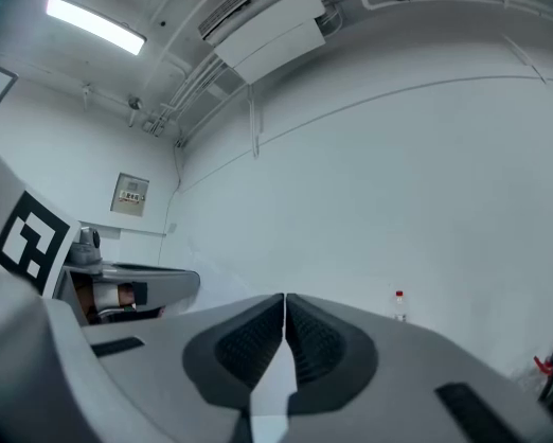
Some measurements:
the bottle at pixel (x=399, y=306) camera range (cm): 56
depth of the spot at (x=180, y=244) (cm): 193
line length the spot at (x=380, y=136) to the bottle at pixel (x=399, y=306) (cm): 92
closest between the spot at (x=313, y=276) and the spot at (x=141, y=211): spot at (x=313, y=276)
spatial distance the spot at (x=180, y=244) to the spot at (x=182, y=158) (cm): 151
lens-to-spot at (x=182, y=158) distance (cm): 245
